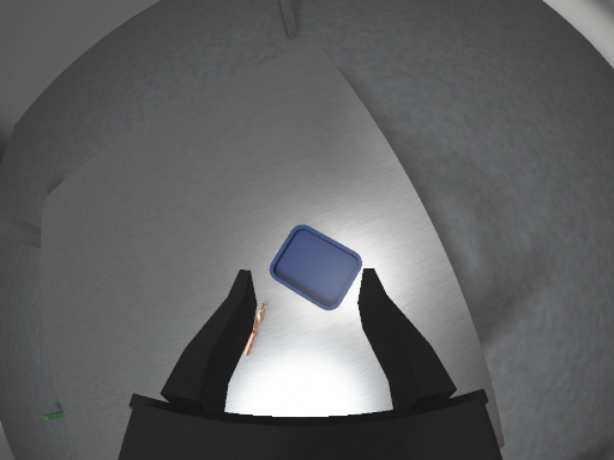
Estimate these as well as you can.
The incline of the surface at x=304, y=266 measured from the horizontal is 0 degrees.
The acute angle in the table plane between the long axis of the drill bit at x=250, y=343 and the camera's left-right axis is 69 degrees.
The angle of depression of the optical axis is 72 degrees.
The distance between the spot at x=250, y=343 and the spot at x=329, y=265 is 7 in.
